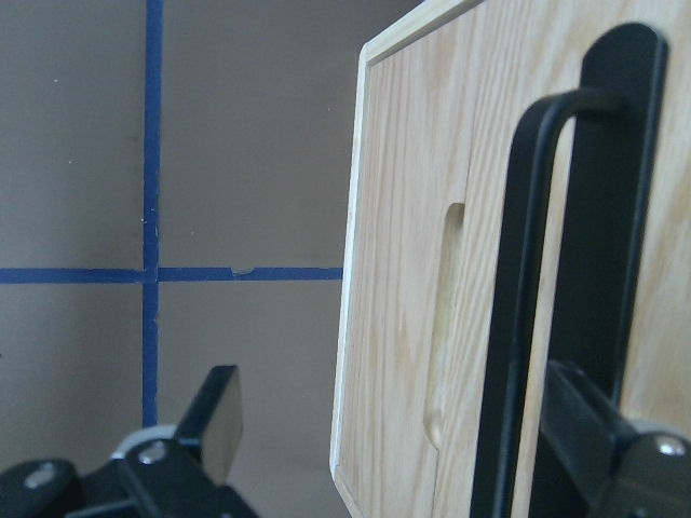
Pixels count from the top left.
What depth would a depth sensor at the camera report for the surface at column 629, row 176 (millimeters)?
Approximately 146 millimetres.

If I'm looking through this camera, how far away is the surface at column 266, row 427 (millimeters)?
Approximately 394 millimetres.

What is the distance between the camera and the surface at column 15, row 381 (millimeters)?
Approximately 332 millimetres.

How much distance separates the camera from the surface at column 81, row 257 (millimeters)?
Approximately 333 millimetres.

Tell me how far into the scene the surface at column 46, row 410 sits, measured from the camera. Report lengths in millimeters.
Approximately 341 millimetres.

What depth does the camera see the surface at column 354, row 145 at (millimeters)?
Approximately 378 millimetres.

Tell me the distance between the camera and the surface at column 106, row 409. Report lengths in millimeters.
Approximately 354 millimetres.

